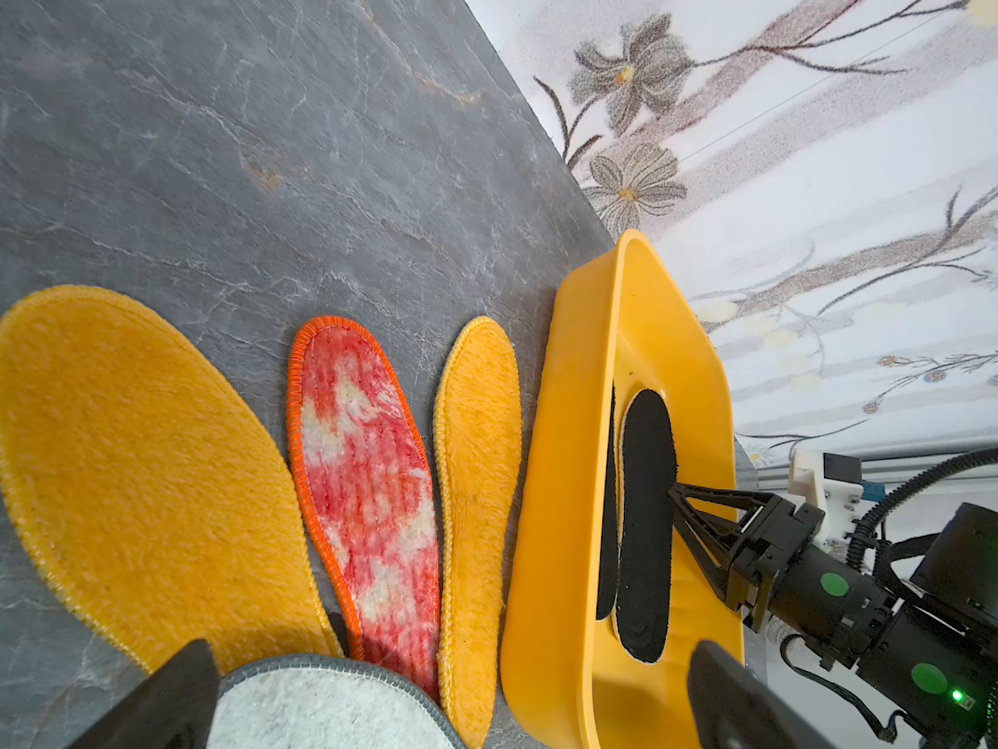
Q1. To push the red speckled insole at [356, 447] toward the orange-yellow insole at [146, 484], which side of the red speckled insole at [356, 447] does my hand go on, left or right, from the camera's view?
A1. Right

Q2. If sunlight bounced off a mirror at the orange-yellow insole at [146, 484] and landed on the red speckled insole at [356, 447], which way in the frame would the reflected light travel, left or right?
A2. Right

